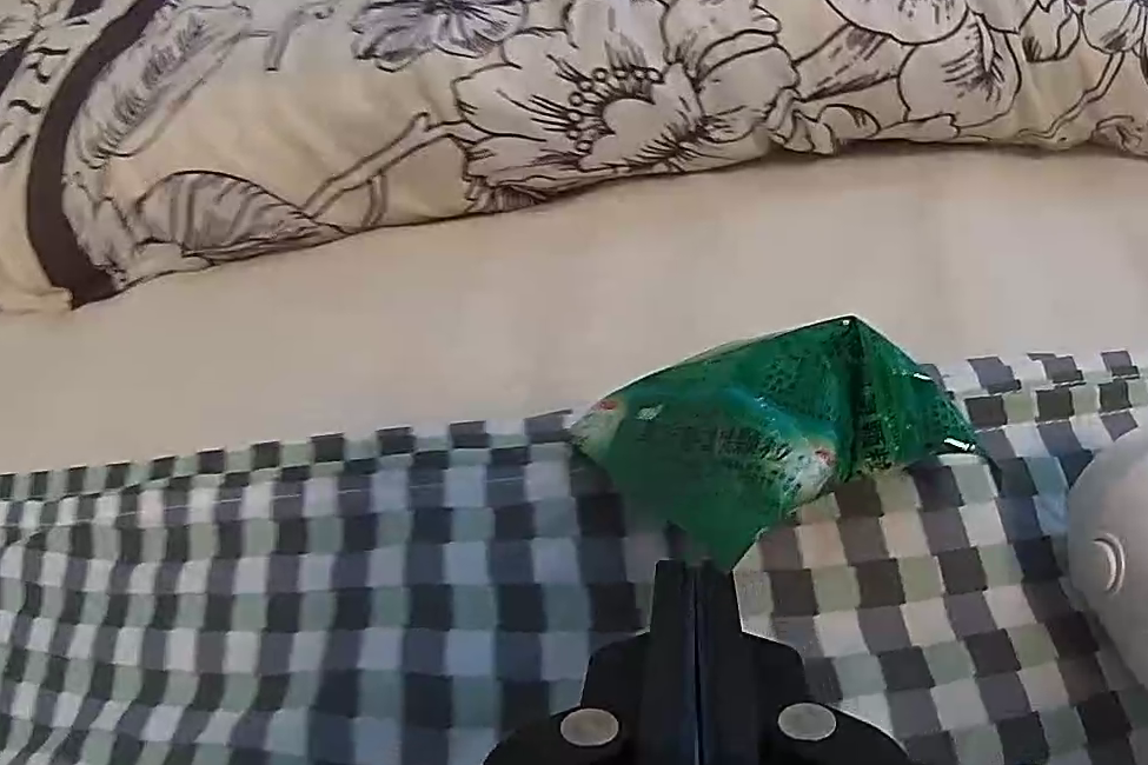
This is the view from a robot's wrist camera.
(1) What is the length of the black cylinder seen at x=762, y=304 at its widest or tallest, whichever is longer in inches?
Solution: Not in this picture.
